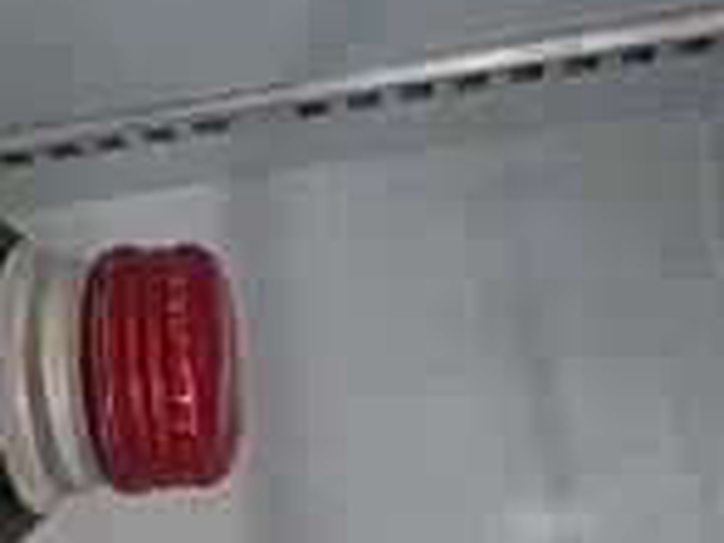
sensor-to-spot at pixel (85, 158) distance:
0.30 meters.
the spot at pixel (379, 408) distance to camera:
0.30 meters.
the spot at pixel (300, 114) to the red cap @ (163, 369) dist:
0.17 meters.
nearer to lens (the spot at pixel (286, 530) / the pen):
No pen in this image.
